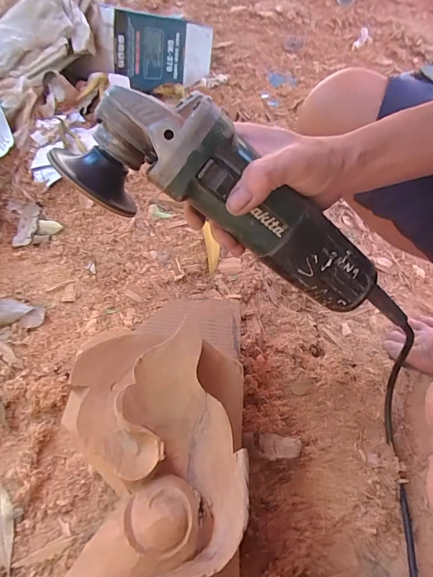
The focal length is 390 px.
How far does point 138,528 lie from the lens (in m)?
0.284

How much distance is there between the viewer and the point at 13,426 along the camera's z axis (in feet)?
1.699

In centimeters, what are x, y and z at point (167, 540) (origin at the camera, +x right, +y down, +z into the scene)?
(-3.6, 18.5, 28.5)

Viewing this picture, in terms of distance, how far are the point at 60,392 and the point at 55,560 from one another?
0.624 ft

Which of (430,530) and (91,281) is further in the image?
(91,281)

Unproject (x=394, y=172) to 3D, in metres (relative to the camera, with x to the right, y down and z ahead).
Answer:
(0.150, -0.098, 0.334)

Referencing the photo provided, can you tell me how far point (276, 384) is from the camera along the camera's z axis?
21.00 inches

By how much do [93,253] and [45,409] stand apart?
0.260m

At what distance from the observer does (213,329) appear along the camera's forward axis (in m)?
0.479

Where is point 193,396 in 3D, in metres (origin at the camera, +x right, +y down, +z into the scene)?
(-0.021, 0.099, 0.358)

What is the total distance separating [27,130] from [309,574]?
2.701 feet

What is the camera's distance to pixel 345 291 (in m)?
0.344

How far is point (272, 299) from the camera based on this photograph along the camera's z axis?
0.618m

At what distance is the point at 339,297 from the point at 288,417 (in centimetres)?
23.3

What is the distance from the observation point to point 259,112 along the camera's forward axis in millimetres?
894

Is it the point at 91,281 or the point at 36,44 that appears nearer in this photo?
the point at 91,281

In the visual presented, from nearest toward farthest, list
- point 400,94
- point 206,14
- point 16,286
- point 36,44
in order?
point 400,94 < point 16,286 < point 36,44 < point 206,14

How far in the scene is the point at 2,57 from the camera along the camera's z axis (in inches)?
31.87

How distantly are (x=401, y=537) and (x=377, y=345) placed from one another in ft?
0.845

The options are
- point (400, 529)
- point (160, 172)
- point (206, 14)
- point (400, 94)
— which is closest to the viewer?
point (160, 172)

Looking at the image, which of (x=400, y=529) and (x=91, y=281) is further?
(x=91, y=281)

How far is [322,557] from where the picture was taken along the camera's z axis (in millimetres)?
455

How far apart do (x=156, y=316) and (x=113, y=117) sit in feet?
0.853
